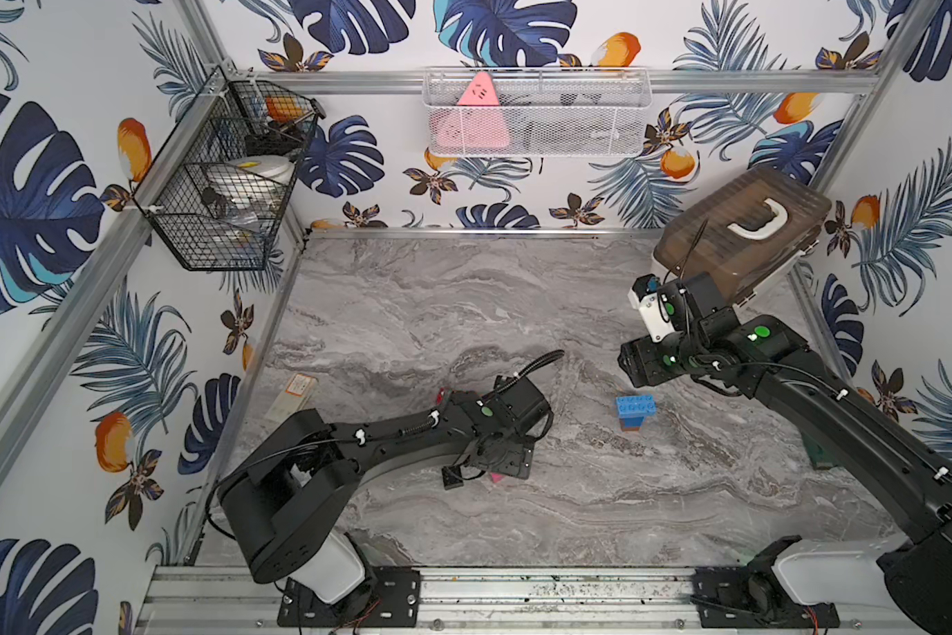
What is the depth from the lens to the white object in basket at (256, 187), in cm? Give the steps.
True span ≈ 11.0 cm
Edge pixels: (221, 187), (291, 187)
Apparent span = 291 − 221 = 70 px
Focal length ≈ 520 px
Depth = focal length × true span / apparent span = 520 × 11.0 / 70 = 81.7 cm
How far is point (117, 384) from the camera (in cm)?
70.8
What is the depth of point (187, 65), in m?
0.87
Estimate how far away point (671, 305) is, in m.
0.63
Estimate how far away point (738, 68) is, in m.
0.95
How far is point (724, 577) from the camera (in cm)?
77.3
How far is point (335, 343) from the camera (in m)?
1.05
